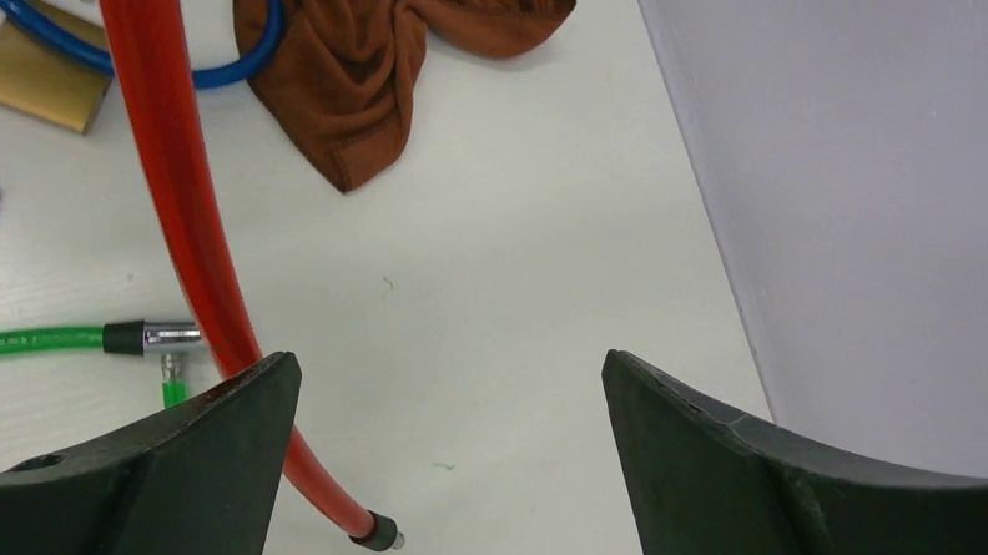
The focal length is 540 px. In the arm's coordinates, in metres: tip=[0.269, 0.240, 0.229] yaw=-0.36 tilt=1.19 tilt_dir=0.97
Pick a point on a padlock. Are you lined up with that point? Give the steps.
Padlock: pixel (28, 77)
Where the gripper would land if it went straight down: (276, 401)
Error right in the picture ~ -0.147 m
Error up in the picture ~ 0.166 m
Picture right, in the arm's axes = (cos(yaw), sin(yaw)) = (cos(-0.36), sin(-0.36)) = (0.936, -0.352)
Picture up, in the arm's axes = (-sin(yaw), cos(yaw)) = (0.352, 0.936)
Move = error right * picture right + error up * picture up = -0.147 * (0.936, -0.352) + 0.166 * (0.352, 0.936) = (-0.079, 0.207) m
Goal = tip + move = (0.269, 0.240) + (-0.079, 0.207) = (0.190, 0.447) m
Length of the move = sqrt((-0.079)**2 + 0.207**2) = 0.222 m
Lined up (within 0.02 m)? 0.222 >= 0.02, so no
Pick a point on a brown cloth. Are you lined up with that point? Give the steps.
Brown cloth: pixel (336, 84)
Where the gripper would land if it went straight down: (276, 401)
Error right in the picture ~ 0.019 m
Error up in the picture ~ 0.216 m
Picture right, in the arm's axes = (cos(yaw), sin(yaw)) = (cos(-0.36), sin(-0.36)) = (0.936, -0.352)
Picture up, in the arm's axes = (-sin(yaw), cos(yaw)) = (0.352, 0.936)
Move = error right * picture right + error up * picture up = 0.019 * (0.936, -0.352) + 0.216 * (0.352, 0.936) = (0.094, 0.195) m
Goal = tip + move = (0.269, 0.240) + (0.094, 0.195) = (0.363, 0.435) m
Length of the move = sqrt(0.094**2 + 0.195**2) = 0.216 m
Lined up (within 0.02 m)? 0.216 >= 0.02, so no
